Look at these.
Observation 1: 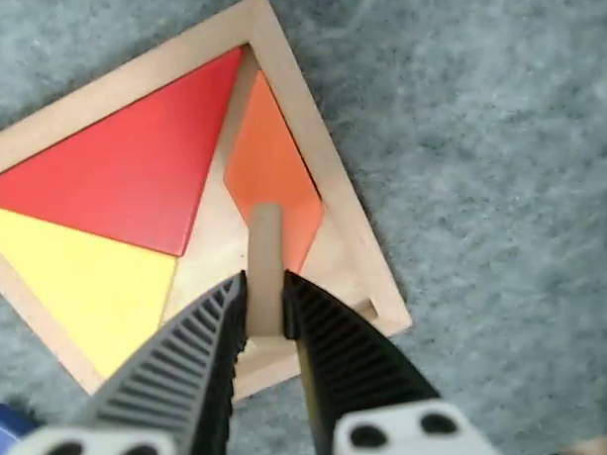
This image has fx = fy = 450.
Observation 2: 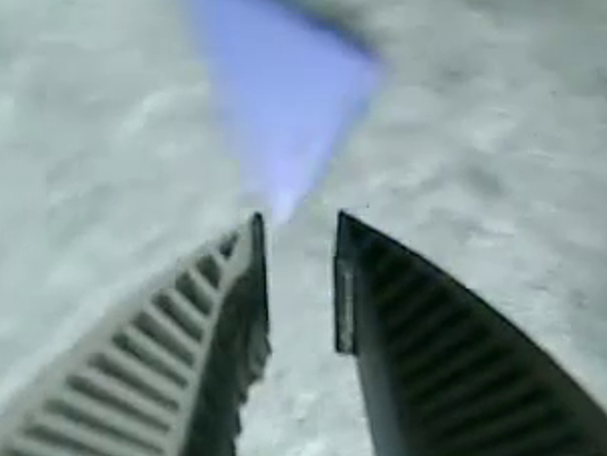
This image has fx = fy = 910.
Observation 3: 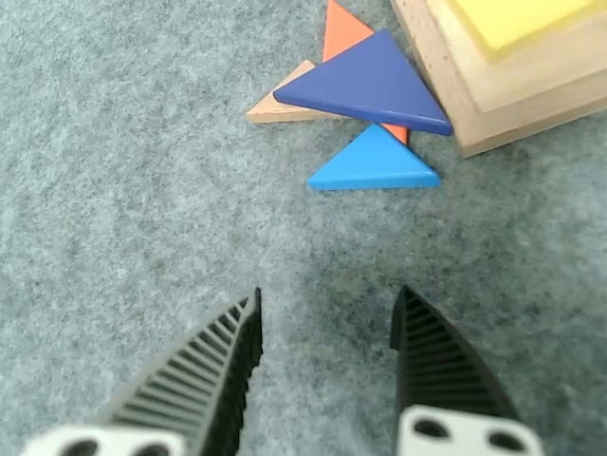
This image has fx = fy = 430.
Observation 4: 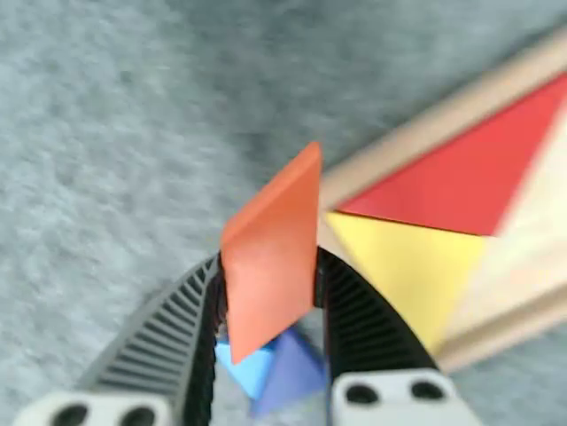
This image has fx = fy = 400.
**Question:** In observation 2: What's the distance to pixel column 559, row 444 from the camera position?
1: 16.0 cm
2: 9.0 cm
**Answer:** 2: 9.0 cm

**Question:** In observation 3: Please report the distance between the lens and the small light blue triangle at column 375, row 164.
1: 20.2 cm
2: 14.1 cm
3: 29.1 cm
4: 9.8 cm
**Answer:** 2: 14.1 cm

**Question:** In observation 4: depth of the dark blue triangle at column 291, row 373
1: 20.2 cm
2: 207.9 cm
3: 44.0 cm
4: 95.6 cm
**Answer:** 1: 20.2 cm

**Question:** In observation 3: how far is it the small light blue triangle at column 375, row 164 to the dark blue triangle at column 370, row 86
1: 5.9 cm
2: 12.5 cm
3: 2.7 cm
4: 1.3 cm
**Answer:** 3: 2.7 cm

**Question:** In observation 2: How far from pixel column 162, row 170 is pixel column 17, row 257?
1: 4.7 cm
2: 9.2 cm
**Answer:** 1: 4.7 cm

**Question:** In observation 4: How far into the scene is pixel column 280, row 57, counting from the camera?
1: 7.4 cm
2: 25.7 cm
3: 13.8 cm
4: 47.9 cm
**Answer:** 3: 13.8 cm

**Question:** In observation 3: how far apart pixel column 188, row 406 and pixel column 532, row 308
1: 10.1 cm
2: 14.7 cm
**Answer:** 1: 10.1 cm

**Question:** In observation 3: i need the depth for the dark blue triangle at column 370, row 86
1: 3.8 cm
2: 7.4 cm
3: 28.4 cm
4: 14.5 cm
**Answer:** 4: 14.5 cm

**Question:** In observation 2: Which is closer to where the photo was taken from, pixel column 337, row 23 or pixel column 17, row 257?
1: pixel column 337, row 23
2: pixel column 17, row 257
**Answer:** 1: pixel column 337, row 23

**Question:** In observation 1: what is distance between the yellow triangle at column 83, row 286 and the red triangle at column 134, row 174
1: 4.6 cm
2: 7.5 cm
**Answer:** 1: 4.6 cm

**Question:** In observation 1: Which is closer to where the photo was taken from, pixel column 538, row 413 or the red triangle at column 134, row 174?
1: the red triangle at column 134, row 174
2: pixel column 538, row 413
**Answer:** 1: the red triangle at column 134, row 174

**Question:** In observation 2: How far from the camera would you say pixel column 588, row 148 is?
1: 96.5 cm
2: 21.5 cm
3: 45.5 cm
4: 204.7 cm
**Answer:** 2: 21.5 cm

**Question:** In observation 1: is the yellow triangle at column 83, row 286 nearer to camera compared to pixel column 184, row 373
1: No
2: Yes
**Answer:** 1: No

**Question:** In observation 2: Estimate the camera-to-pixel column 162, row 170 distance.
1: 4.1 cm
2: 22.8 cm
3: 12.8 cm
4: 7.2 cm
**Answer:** 2: 22.8 cm

